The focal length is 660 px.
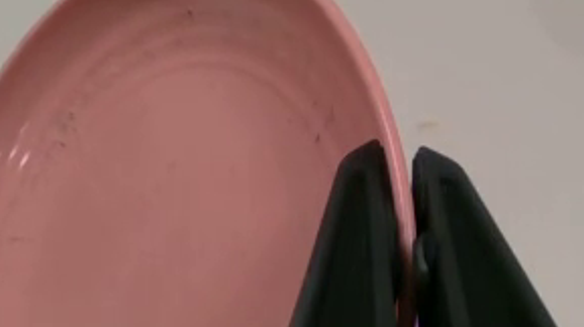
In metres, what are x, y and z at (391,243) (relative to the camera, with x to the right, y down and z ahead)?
(0.015, 0.012, 0.097)

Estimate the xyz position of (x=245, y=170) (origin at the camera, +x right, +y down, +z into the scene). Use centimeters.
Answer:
(-1.1, 0.2, 15.5)

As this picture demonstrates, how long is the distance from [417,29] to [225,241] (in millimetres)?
457

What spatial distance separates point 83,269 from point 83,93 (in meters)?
0.048

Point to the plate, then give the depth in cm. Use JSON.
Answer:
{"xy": [136, 267], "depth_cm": 17.2}

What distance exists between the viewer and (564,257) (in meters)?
0.370

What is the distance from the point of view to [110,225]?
0.179 metres

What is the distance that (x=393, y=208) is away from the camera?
105 mm

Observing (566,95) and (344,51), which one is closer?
(344,51)

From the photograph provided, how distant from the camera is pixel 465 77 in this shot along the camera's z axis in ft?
1.696

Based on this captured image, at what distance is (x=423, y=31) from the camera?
0.570 metres

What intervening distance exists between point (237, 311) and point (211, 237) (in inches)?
0.78

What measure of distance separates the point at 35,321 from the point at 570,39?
0.500 metres

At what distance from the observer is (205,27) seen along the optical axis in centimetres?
16.4

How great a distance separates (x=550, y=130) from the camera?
0.458m

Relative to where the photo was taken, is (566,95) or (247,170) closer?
(247,170)

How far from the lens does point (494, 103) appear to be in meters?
0.488
